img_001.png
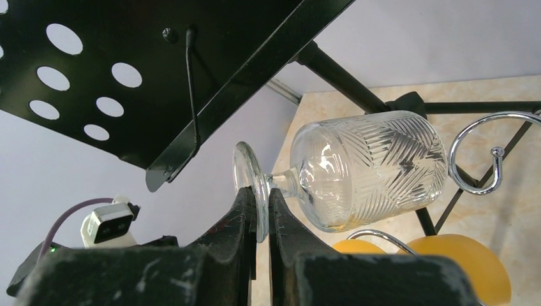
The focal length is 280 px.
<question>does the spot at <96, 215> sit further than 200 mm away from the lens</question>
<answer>Yes</answer>
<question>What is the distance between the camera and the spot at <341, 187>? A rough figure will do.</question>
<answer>~137 mm</answer>
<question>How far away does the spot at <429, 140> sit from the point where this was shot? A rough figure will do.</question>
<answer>~150 mm</answer>
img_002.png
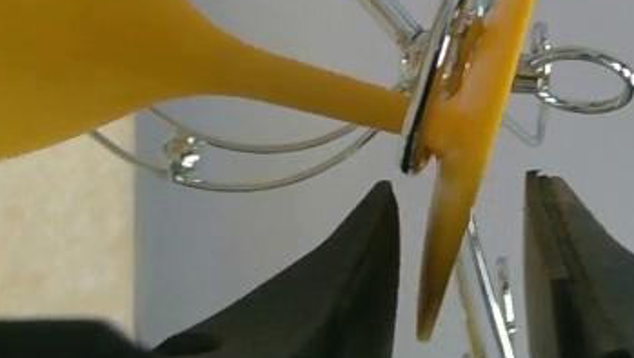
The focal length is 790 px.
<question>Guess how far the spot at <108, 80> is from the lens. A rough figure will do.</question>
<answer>~149 mm</answer>
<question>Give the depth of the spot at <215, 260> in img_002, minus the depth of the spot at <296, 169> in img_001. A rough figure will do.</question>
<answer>626 mm</answer>
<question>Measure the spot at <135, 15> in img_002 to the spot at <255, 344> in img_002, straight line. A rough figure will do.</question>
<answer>~86 mm</answer>
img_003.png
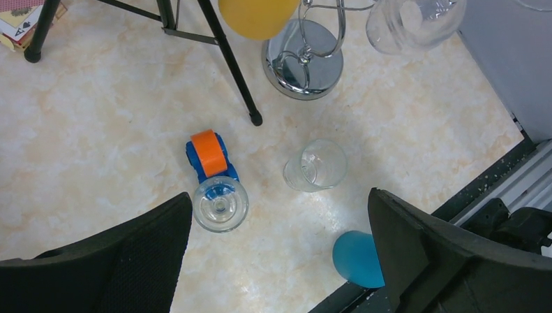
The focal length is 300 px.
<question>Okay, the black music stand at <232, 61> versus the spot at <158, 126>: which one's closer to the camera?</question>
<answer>The black music stand at <232, 61></answer>
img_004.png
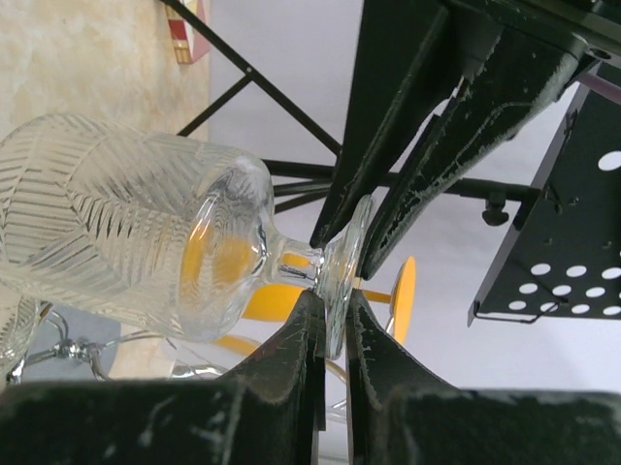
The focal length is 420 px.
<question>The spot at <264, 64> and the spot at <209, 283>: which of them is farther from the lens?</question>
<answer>The spot at <264, 64></answer>
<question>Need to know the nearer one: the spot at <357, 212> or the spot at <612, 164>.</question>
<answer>The spot at <357, 212></answer>
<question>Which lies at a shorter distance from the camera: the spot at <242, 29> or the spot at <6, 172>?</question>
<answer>The spot at <6, 172></answer>
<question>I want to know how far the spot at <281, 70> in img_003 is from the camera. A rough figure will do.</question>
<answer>~512 mm</answer>
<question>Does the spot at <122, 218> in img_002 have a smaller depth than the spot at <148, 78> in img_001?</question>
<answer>No</answer>
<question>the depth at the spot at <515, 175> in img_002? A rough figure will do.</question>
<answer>~663 mm</answer>
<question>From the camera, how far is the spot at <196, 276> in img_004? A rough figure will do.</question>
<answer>~124 mm</answer>
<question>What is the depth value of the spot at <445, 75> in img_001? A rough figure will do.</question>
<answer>~533 mm</answer>
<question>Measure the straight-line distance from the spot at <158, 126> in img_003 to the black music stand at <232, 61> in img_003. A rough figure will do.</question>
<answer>~166 mm</answer>
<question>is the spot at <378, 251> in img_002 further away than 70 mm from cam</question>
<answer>Yes</answer>
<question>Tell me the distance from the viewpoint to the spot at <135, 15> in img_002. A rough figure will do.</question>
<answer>~146 mm</answer>
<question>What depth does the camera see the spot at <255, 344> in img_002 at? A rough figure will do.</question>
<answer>~77 mm</answer>
